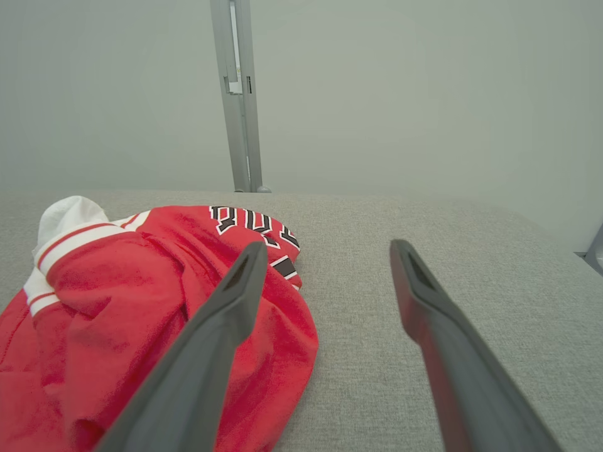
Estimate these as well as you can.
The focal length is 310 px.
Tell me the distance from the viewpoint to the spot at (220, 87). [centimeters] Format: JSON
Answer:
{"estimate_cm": 63.5}
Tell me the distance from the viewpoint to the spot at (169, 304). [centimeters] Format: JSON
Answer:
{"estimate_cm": 17.0}
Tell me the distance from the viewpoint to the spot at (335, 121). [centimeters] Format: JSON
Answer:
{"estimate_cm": 66.0}
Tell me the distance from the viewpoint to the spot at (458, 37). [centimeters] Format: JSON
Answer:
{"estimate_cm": 55.7}
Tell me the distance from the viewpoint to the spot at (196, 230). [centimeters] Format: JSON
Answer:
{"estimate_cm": 23.7}
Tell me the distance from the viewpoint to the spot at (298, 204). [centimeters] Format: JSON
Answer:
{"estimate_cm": 41.3}
